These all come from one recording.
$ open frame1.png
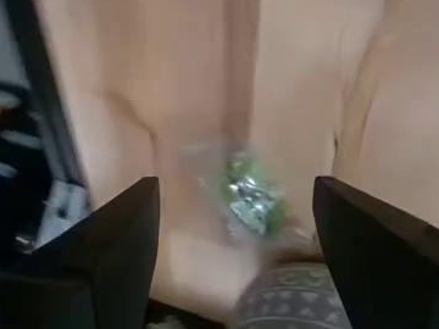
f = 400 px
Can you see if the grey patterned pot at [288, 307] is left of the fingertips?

no

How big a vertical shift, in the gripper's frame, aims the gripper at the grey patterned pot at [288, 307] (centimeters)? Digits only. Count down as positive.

+8.0

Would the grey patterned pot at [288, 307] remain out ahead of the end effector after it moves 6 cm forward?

no

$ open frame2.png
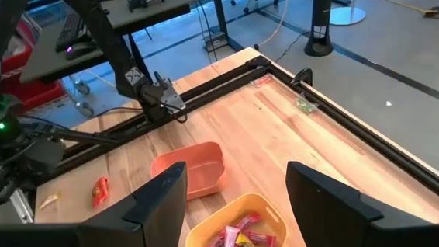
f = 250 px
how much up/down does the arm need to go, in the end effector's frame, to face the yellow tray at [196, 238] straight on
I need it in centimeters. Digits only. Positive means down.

+26.9

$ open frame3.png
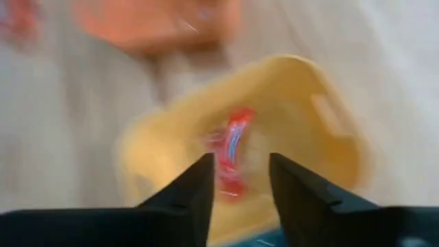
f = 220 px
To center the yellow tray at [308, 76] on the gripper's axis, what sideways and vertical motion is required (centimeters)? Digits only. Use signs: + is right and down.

+4.9, -3.2

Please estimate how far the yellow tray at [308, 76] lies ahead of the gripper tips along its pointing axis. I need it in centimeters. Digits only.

6.1

